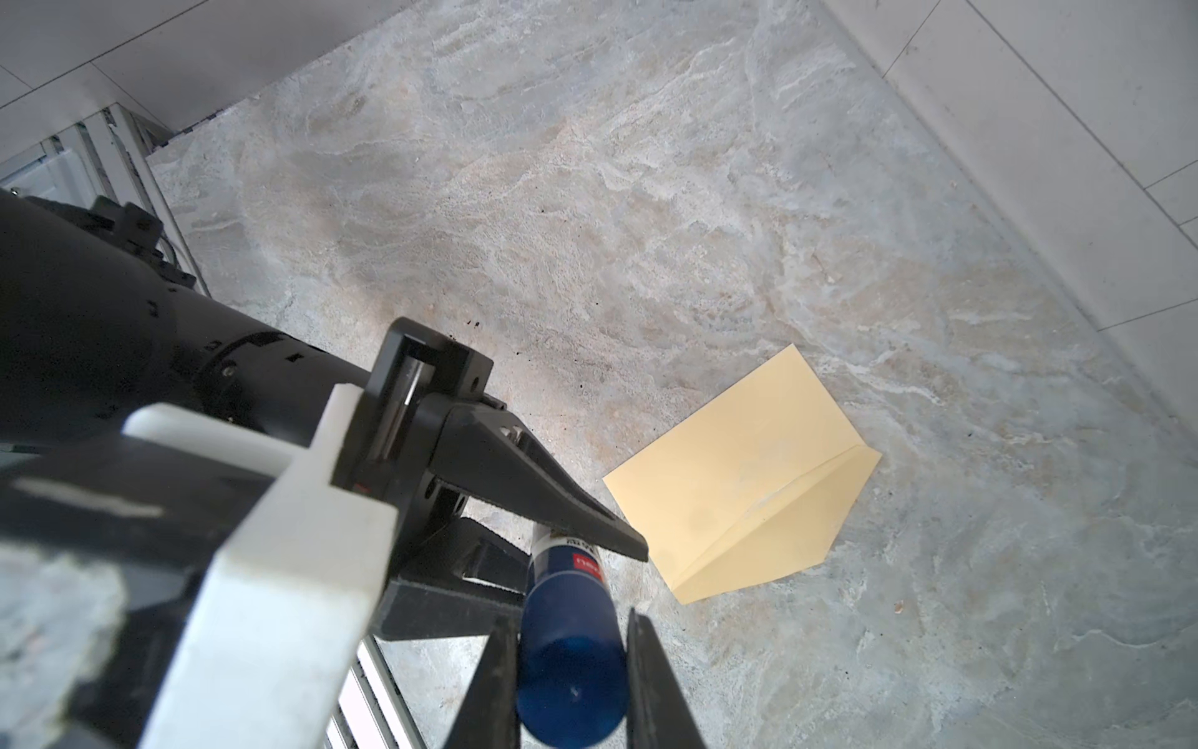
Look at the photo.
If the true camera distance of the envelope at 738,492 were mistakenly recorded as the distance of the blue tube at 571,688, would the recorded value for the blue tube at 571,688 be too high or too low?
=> too high
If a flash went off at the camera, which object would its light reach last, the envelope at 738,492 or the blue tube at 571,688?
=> the envelope
